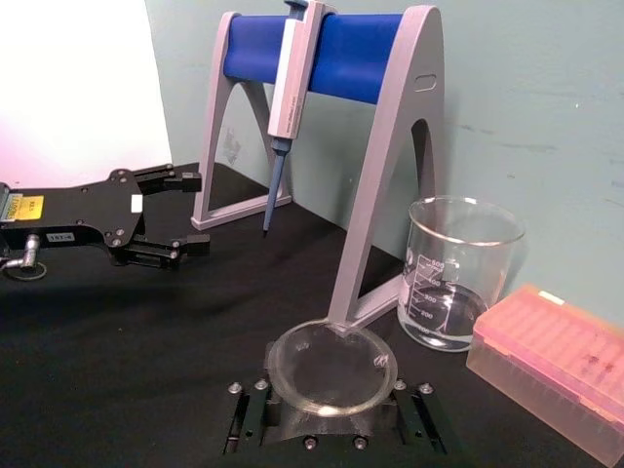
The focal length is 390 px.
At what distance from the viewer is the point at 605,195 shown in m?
0.294

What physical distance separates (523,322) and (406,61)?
0.223m

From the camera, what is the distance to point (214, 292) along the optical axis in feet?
1.361

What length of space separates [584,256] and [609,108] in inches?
4.68

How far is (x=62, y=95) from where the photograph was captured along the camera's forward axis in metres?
0.850

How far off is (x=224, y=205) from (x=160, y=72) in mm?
515

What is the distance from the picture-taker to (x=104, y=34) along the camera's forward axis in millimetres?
853

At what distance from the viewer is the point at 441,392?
308mm

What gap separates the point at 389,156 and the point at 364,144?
0.186 meters

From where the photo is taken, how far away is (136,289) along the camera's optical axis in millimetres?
419

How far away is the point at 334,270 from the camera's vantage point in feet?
1.501

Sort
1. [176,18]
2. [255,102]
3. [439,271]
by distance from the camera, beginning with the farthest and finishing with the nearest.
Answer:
[176,18] → [255,102] → [439,271]

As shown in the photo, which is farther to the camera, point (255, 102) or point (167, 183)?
point (255, 102)

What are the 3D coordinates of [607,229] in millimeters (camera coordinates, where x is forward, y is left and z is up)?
(300, -235, 4)

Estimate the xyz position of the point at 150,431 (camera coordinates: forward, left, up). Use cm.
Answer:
(27.3, 11.4, -14.2)

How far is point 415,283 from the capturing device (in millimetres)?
334

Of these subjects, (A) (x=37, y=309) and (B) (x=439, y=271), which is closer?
(B) (x=439, y=271)

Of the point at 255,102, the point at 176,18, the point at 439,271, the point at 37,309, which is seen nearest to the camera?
the point at 439,271

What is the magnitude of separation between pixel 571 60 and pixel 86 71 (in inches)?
36.86

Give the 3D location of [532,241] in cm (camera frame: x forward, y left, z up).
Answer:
(34.9, -20.4, -0.7)

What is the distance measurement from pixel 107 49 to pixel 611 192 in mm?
980

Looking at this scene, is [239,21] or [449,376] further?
[239,21]

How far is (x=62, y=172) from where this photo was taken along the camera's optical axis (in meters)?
0.911
